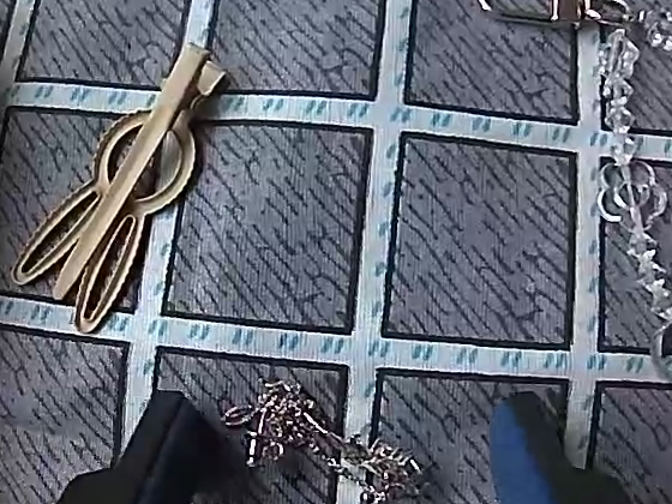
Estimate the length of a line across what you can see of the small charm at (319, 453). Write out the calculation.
Real size ~ 3.1 cm
Edge pixels: (241, 404), (392, 498)
Apparent size = sqrt((392 - 241)**2 + (498 - 404)**2) = 178 px
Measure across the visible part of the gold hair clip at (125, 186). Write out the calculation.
Real size ~ 5.3 cm
Edge pixels: (56, 298), (208, 53)
Apparent size = sqrt((208 - 56)**2 + (298 - 53)**2) = 288 px
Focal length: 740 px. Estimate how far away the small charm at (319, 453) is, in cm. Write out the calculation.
Depth = focal length * real size / apparent size = 740 * 3.1 / 178 = 12.9 cm
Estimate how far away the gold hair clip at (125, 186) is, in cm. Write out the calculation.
Depth = focal length * real size / apparent size = 740 * 5.3 / 288 = 13.6 cm
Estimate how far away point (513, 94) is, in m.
0.139
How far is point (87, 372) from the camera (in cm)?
12.6
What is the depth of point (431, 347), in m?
0.128
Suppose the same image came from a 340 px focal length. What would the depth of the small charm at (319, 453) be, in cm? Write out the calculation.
Depth = focal length * real size / apparent size = 340 * 3.1 / 178 = 5.9 cm
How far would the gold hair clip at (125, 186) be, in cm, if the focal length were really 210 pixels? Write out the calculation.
Depth = focal length * real size / apparent size = 210 * 5.3 / 288 = 3.9 cm
